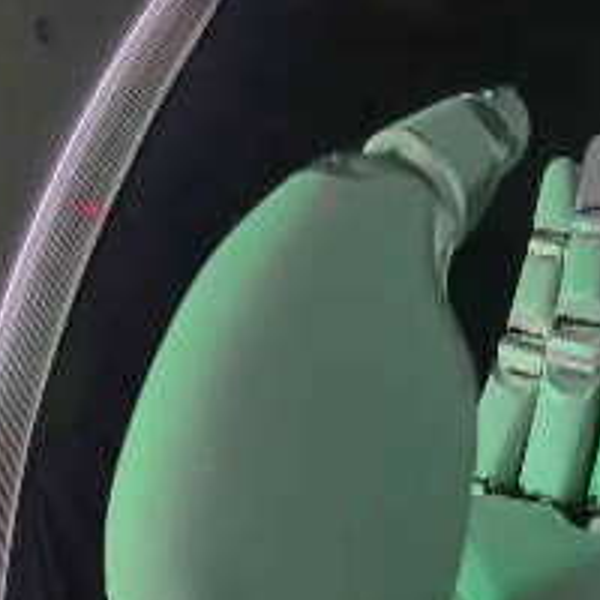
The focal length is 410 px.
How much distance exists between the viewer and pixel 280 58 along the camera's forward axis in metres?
1.07

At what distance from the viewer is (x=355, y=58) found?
0.89 meters

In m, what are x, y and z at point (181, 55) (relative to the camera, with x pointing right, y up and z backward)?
(-0.485, 0.708, -1.419)

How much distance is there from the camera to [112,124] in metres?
1.34

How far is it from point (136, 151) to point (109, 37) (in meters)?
0.34

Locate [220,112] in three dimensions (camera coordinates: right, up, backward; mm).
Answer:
(-254, 435, -1166)

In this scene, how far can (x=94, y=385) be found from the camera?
47.34 inches

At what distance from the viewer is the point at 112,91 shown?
52.12 inches

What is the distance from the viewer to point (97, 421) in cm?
114.6

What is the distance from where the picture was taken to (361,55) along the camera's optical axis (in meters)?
0.88

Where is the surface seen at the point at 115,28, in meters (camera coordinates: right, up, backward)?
(-0.717, 0.737, -1.299)

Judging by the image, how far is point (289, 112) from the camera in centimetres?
97.1

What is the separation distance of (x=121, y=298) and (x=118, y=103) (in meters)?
0.56

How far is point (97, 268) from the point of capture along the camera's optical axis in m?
1.36

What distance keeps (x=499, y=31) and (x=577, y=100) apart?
22.6 centimetres
